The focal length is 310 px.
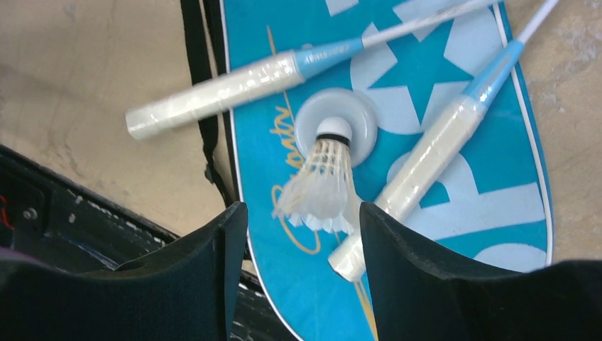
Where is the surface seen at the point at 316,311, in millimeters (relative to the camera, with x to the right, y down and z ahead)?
(9, 126, 285)

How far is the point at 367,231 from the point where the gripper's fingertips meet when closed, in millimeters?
35

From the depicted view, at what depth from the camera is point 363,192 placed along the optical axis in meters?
0.254

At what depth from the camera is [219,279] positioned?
97 millimetres

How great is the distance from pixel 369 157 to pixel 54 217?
0.384 metres

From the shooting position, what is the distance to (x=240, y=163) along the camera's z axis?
27.1 cm

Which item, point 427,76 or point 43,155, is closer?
point 427,76

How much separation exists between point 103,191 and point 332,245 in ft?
0.874

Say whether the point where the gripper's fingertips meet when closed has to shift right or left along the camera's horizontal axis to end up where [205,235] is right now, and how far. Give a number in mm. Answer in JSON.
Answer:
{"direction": "left", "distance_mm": 31}

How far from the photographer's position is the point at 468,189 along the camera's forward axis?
232mm

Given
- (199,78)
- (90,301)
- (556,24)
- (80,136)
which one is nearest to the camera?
(90,301)

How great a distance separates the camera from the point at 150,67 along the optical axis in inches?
11.43

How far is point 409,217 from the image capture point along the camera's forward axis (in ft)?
0.819

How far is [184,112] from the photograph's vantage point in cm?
25.4

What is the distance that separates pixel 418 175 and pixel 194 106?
183mm

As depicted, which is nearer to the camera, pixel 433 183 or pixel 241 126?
pixel 433 183

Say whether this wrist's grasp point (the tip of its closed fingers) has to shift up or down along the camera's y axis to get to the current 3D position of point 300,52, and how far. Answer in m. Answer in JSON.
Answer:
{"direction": "up", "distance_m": 0.103}

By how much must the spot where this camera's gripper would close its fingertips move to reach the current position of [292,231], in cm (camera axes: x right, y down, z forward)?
(-1.1, 3.5, 12.7)

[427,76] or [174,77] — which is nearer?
[427,76]

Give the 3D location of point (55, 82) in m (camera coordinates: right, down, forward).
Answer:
(-0.270, -0.100, 0.327)

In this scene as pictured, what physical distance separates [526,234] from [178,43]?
1.071ft

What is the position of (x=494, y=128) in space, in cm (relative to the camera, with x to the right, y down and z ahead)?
(13.3, -3.3, 21.7)

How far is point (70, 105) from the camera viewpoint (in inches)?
12.92

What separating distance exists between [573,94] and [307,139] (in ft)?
0.617

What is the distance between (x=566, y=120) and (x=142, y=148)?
36.5 centimetres

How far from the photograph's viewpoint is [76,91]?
1.056 ft

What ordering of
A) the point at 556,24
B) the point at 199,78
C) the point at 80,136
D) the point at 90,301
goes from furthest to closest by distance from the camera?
1. the point at 80,136
2. the point at 199,78
3. the point at 556,24
4. the point at 90,301
